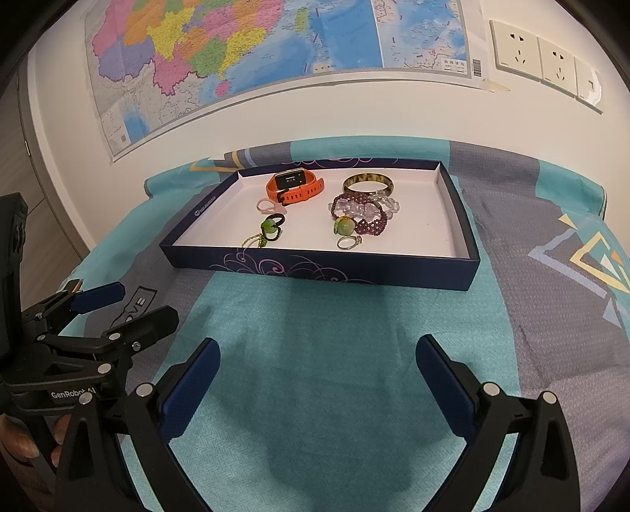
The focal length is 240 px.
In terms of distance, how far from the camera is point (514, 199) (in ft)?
0.73

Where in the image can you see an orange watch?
(293, 187)

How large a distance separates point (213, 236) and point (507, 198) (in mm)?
370

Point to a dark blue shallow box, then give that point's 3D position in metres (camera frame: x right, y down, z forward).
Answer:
(315,270), at (-0.001, -0.001, 0.182)

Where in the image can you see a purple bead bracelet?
(364, 214)

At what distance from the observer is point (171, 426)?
56 mm

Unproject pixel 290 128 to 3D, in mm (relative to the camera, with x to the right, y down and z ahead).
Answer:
(-45, -243, 356)

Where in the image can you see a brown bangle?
(368, 182)

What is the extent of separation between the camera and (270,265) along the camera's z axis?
19.2 cm

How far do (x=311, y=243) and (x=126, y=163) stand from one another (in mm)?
683

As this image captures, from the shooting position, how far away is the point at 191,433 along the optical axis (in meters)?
0.11

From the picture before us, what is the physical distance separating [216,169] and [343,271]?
1.287 ft

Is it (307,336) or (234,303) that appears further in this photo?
(234,303)

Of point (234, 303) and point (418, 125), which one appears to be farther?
point (418, 125)

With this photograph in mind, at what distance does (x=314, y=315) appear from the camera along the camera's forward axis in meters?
0.17

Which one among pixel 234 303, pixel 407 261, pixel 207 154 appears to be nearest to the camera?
pixel 407 261

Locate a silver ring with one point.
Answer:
[347,242]

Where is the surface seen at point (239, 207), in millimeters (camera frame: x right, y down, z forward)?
(-104, -87, 305)

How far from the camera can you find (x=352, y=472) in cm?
9.0

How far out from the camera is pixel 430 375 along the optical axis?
91 millimetres

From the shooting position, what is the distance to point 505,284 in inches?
5.92

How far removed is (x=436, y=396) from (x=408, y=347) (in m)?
0.06
